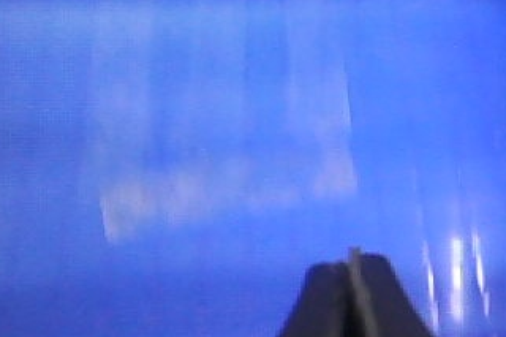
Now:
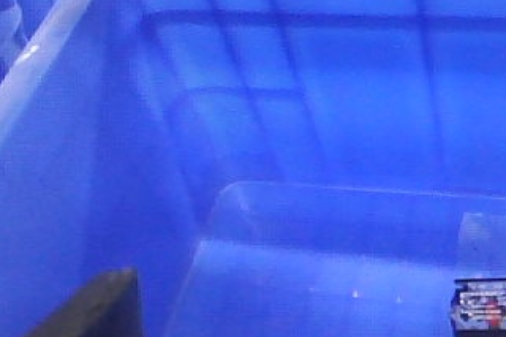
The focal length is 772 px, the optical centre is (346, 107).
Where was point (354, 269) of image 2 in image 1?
[8, 12]
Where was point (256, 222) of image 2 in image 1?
out of view
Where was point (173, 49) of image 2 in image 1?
out of view
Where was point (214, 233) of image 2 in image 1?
out of view
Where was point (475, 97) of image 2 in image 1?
out of view
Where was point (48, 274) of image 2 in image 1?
out of view
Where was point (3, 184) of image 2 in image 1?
out of view
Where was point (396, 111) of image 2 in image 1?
out of view
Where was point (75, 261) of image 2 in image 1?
out of view
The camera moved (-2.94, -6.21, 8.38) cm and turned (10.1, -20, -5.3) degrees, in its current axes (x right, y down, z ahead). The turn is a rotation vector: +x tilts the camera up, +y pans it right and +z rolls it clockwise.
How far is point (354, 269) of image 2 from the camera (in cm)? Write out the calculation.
In image 1: (8, 12)
Lens distortion: small
Corrected for the turn = (8, 12) rotated by (-10.1, 20, 5.3) degrees = (302, 136)
Disparity in y = 136 − 269 = -133 px
Pixels from centre = 136 − 107 = 29 px
Depth = (focal length × move down − pixels from centre × move ahead) / disparity = (772 × (-6.21) − 29 × 8.38) / (-133) = (-4794.12 − 243.02) / (-133) = -5037.14 / (-133) = 37.9 cm
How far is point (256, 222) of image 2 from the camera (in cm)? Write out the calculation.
In image 1: out of view, so can't triangulate
Depth by eye ≈ 40.9 cm
